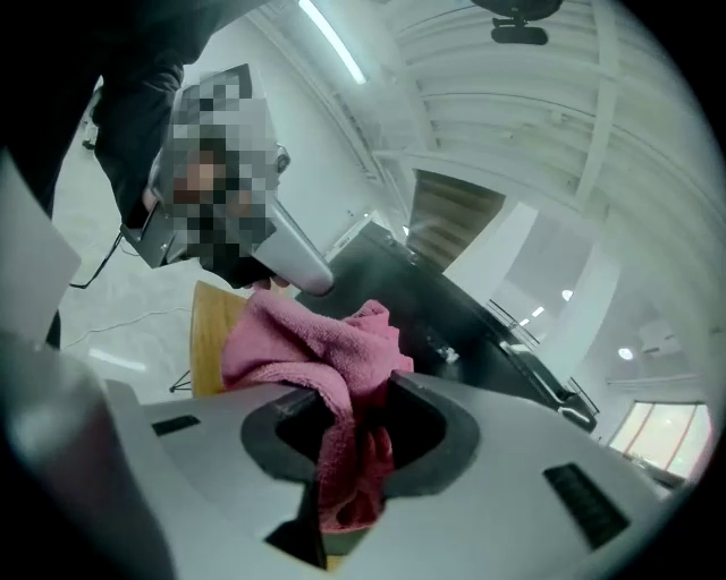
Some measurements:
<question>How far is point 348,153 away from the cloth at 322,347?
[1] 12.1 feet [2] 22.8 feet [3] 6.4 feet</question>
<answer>1</answer>
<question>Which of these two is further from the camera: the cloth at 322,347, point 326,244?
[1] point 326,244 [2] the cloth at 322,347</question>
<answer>1</answer>
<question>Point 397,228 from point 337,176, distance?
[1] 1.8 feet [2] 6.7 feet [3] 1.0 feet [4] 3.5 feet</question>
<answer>2</answer>
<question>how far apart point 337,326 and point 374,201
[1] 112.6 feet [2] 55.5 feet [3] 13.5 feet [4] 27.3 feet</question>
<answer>3</answer>
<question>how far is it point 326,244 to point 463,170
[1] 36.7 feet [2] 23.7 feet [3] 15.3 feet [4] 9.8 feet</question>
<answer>4</answer>
